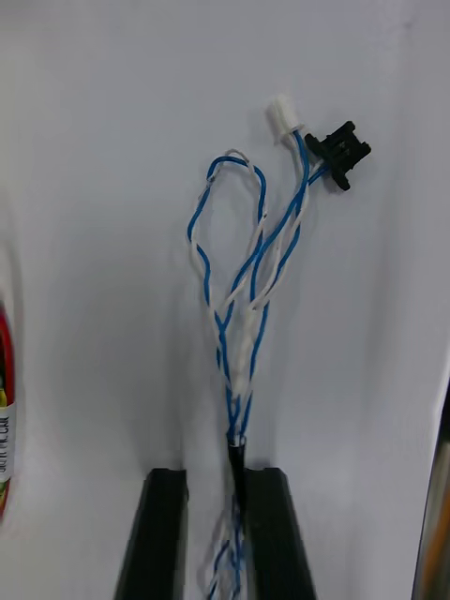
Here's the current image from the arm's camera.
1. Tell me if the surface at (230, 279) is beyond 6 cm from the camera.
Yes.
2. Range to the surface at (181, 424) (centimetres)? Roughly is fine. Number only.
10
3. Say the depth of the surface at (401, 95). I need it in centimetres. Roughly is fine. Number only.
8
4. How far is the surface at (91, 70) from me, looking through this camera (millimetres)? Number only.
83
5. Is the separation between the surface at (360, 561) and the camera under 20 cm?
Yes.
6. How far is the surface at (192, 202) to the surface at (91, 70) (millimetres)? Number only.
37
